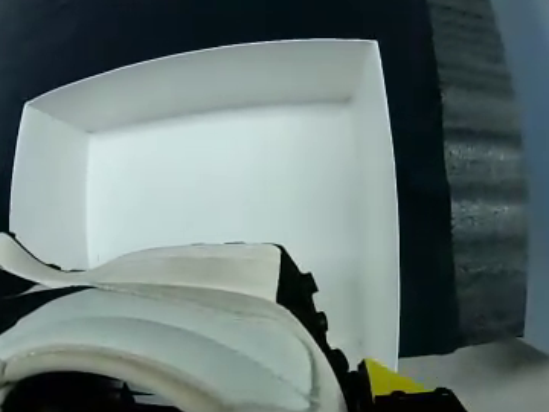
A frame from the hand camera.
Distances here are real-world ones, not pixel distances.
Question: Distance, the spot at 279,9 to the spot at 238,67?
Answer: About 18.8 cm.

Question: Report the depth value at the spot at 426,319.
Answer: About 34.9 cm.

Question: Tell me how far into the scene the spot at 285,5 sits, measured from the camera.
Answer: About 39.6 cm.

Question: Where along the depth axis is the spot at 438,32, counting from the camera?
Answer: About 37.4 cm.

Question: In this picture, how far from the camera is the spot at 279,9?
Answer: About 39.6 cm.

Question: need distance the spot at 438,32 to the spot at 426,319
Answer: About 40.3 cm.

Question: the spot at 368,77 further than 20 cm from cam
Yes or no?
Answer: Yes.

